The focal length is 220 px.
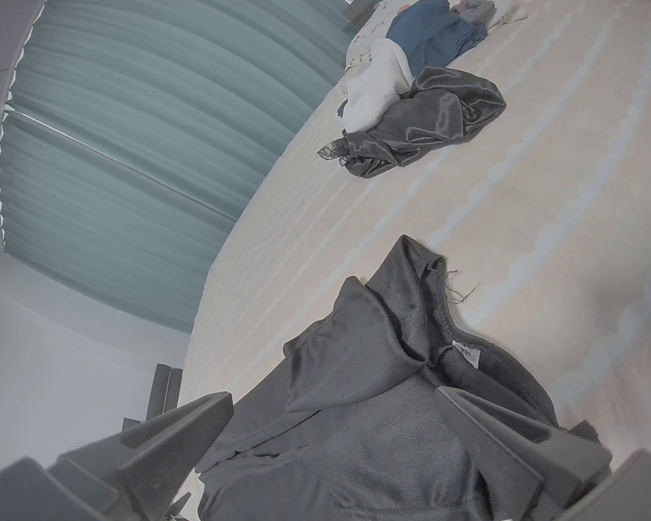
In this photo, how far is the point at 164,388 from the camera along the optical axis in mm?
1732

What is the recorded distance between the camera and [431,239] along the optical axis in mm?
195

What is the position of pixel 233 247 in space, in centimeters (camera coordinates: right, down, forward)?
(-45.3, -7.0, 105.0)

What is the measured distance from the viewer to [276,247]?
516 millimetres

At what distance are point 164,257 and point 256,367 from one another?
192.0 centimetres

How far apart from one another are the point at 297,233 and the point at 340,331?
10.85 inches

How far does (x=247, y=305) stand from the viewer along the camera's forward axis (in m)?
0.503

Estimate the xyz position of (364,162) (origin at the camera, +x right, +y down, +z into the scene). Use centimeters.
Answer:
(5.8, -14.6, 31.7)

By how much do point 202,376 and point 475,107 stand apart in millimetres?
874

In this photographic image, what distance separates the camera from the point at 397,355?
0.479ft

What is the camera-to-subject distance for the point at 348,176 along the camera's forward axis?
386 millimetres

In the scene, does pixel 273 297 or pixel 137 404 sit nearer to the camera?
pixel 273 297

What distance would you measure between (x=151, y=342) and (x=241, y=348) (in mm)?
2378

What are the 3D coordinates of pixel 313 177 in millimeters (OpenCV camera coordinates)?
(-30, -203, 531)

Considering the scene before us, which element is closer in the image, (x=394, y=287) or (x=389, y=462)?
(x=389, y=462)

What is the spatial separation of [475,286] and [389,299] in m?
0.070

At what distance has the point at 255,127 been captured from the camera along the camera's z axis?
4.388 ft

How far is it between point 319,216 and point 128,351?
2.587 m

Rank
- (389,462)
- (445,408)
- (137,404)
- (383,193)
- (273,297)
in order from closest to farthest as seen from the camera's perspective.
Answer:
(445,408)
(389,462)
(383,193)
(273,297)
(137,404)

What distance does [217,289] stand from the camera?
94.0 cm

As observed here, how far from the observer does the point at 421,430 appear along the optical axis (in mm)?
111

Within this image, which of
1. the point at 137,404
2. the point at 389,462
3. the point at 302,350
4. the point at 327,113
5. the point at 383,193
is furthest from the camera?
the point at 137,404
